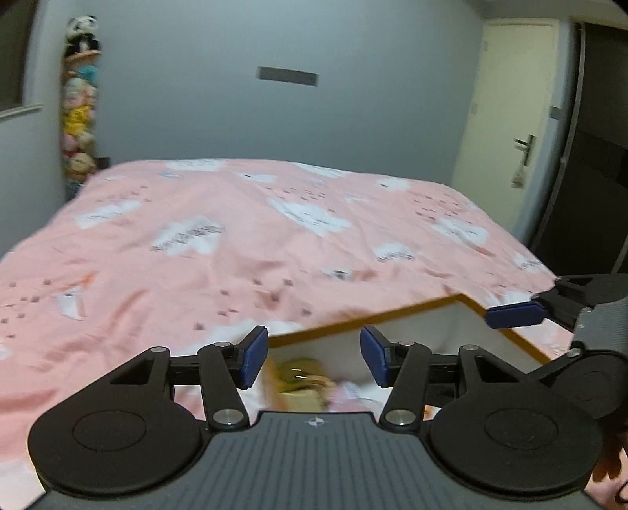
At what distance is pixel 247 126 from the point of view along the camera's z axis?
191.4 cm

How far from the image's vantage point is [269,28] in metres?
1.560

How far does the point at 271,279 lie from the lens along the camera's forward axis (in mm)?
557

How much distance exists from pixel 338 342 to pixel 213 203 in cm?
49.9

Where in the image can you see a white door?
(510, 118)

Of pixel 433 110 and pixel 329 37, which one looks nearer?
pixel 329 37

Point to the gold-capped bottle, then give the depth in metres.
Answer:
(300, 373), 0.304 metres

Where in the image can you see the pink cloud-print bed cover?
(236, 243)

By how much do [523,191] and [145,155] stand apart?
9.393 ft

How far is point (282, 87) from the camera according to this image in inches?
71.89

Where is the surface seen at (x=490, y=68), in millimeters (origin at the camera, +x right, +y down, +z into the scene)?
(1586, -1767, 1873)

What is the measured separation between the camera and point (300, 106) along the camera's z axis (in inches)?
76.39

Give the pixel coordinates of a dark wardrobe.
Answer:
(597, 177)

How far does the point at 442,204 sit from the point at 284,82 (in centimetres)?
147.6

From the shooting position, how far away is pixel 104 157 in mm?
1675

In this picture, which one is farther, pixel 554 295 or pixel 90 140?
pixel 90 140

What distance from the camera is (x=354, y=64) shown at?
184.2cm

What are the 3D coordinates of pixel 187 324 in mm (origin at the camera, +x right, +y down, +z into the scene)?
(-180, 87, 380)

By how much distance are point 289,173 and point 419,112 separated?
166.6cm

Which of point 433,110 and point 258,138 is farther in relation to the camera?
point 433,110

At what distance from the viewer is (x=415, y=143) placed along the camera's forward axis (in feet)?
7.548
